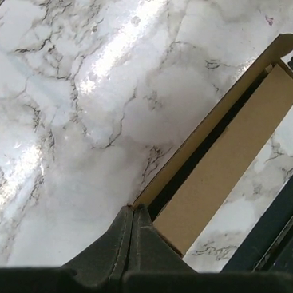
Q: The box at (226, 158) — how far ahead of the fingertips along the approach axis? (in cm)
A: 3
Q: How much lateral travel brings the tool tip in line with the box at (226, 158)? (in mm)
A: 48 to the right
